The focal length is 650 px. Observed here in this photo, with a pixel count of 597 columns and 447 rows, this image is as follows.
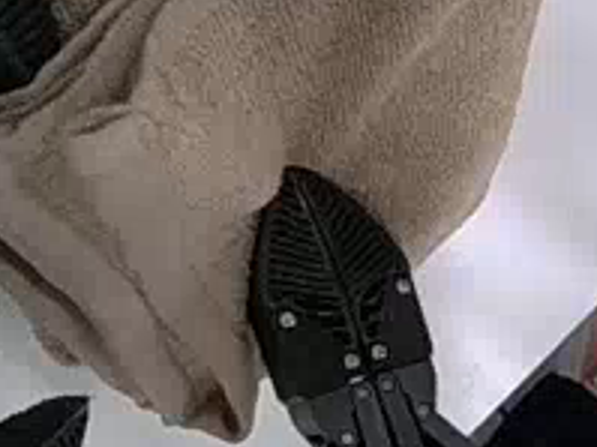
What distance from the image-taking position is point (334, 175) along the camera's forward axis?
0.244 meters

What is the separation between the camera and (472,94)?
0.243m

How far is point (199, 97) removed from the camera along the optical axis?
0.629 ft

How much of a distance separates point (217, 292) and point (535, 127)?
225mm

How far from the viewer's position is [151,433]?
0.297 meters

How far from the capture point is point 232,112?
20.3 cm

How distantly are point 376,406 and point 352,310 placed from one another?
3.3 cm

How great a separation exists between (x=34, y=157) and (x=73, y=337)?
0.061 m

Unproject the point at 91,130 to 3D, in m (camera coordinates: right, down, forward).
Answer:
(-0.051, -0.023, 0.166)

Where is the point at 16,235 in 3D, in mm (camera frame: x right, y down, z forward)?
(-71, 3, 168)

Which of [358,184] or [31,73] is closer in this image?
[31,73]

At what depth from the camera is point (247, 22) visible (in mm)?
191

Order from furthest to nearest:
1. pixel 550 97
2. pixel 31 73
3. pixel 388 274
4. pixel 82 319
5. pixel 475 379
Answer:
pixel 475 379 → pixel 550 97 → pixel 388 274 → pixel 82 319 → pixel 31 73

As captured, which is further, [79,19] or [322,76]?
[322,76]

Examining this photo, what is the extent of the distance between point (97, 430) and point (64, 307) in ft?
0.332

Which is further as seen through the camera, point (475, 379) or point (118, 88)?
point (475, 379)

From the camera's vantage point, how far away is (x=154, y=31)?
17.1cm

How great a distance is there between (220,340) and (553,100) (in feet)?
0.782

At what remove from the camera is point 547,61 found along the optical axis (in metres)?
0.325

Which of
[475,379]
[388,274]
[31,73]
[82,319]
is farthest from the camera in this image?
[475,379]

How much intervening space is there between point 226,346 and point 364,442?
58 millimetres

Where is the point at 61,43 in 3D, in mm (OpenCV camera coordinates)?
(-58, -44, 166)

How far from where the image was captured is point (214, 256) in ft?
0.714
